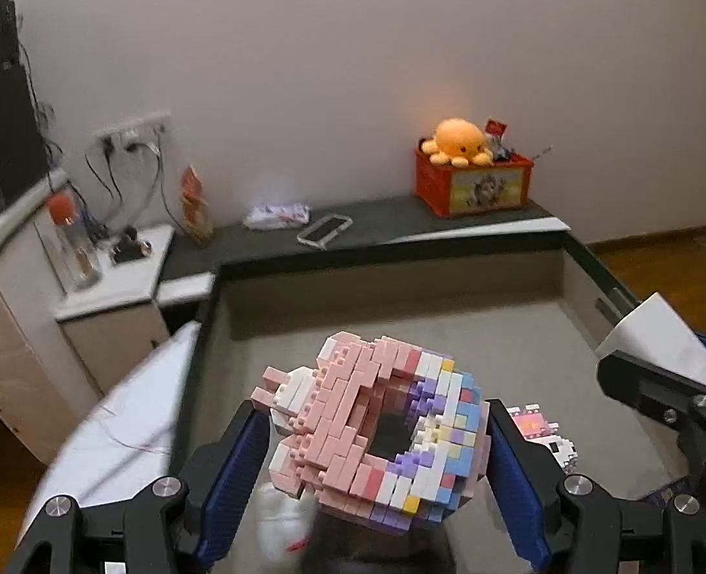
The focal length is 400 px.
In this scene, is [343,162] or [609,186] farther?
[609,186]

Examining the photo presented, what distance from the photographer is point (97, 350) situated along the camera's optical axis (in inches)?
34.60

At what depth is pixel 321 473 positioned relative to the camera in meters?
0.081

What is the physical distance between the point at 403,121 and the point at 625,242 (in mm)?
1351

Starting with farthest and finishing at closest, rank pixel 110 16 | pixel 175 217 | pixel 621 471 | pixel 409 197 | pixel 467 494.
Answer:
pixel 409 197, pixel 175 217, pixel 110 16, pixel 621 471, pixel 467 494

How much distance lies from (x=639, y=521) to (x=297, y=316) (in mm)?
258

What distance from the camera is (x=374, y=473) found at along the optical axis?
0.082 metres

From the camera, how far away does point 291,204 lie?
1.211 meters

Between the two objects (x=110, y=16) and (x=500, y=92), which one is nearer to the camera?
(x=110, y=16)

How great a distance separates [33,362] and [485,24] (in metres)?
1.543

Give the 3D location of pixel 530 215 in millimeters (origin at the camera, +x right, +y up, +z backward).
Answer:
(535, 220, -1112)

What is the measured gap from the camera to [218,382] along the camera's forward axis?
230 mm

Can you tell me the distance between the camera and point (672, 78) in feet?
3.933

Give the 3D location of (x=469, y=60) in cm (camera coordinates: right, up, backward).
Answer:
(35.8, 71.5, -106.8)

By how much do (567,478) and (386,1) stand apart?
1.210 m

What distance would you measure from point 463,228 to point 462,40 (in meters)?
0.602

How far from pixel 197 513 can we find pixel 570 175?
167.5 cm

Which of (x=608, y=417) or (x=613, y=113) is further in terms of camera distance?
(x=613, y=113)

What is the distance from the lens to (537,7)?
0.985 m

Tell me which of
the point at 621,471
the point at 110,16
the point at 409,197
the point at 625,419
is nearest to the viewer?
the point at 621,471

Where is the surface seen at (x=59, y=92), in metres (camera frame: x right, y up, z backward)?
(-0.852, 0.569, -0.817)

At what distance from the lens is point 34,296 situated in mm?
719

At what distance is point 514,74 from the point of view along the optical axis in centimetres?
111.6
